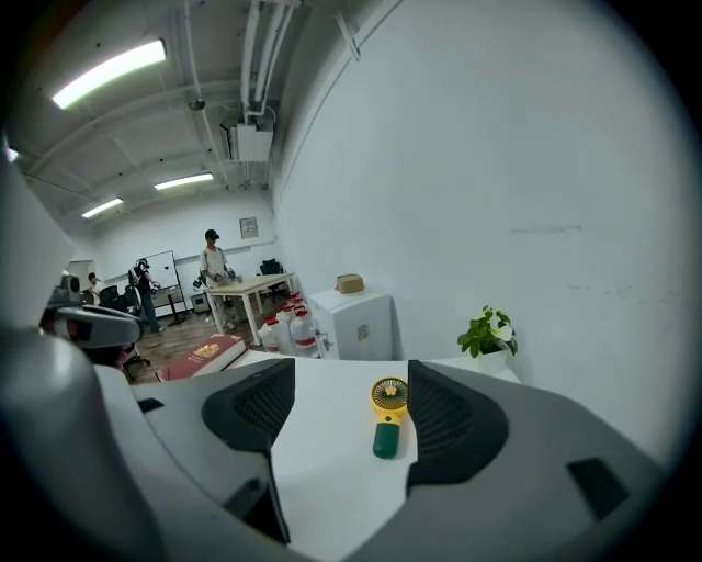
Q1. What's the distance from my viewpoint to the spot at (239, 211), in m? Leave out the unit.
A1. 4.214

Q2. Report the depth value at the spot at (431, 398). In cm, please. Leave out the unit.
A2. 6.6

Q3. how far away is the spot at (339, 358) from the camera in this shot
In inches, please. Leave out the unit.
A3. 24.8

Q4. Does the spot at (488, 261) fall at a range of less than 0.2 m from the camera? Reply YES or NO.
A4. NO

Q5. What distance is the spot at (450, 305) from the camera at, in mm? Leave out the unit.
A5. 478

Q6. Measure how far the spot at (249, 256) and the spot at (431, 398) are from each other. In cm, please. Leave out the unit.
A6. 549.2

